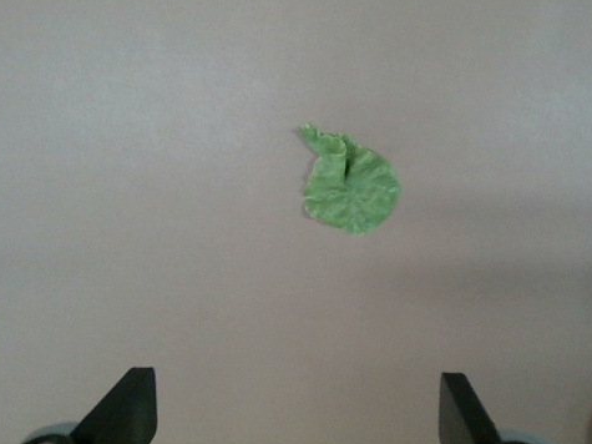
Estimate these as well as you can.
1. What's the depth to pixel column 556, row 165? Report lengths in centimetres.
56.8 cm from the camera.
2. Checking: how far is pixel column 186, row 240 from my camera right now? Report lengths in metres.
0.610 m or so.
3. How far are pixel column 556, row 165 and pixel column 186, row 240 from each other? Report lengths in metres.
About 0.465 m.
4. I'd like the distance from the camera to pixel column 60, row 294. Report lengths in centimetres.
The depth is 63.1 cm.
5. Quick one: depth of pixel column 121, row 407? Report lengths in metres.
It's about 0.131 m away.
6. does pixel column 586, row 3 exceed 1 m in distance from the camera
nope
